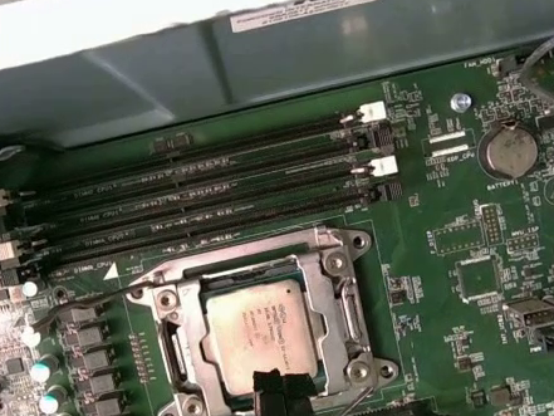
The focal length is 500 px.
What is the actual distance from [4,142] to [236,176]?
0.288ft

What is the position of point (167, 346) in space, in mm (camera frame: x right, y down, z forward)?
(-45, 57, 202)

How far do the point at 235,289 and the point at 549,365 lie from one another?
137mm

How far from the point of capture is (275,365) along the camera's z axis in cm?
20.1

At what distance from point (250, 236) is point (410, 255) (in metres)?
0.066

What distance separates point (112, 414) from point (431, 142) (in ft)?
0.564

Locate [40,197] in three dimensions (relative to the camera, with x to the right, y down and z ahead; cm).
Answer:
(-9.7, -0.4, 19.8)

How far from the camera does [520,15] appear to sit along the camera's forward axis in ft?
0.502

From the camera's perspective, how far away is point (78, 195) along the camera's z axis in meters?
0.200

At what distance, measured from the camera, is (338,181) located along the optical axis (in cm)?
20.2

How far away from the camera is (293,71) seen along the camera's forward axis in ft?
0.518

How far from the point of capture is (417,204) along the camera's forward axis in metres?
0.207

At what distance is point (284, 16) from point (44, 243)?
0.149 m

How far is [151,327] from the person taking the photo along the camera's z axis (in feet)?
0.676

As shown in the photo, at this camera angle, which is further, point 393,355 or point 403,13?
point 393,355

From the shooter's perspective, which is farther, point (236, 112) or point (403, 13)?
point (236, 112)

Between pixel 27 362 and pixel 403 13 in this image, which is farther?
pixel 27 362

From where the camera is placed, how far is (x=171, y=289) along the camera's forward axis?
0.657ft

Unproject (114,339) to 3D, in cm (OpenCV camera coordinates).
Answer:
(-6.8, 5.5, 20.6)

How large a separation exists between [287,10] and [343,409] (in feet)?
0.557

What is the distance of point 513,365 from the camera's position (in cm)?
21.4
